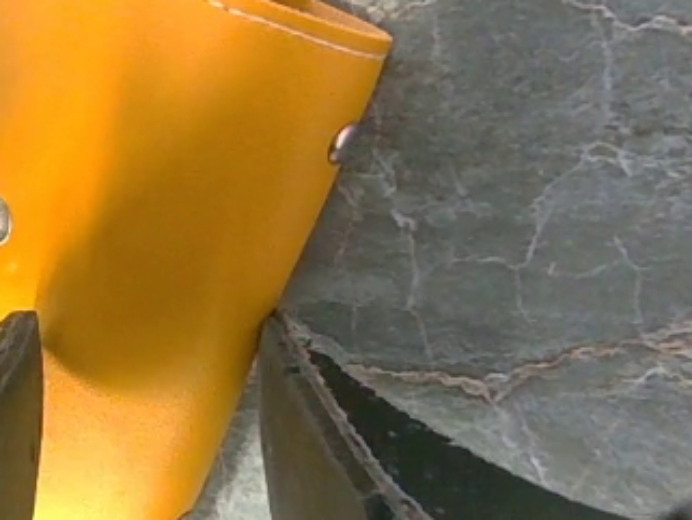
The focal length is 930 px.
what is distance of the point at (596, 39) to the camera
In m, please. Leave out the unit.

0.129

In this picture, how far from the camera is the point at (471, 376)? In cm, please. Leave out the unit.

14.4

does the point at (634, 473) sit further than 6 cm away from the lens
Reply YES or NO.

YES.

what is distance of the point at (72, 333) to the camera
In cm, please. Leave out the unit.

14.6

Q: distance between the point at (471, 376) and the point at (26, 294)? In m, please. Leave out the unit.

0.071

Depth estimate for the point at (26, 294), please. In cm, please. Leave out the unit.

14.8

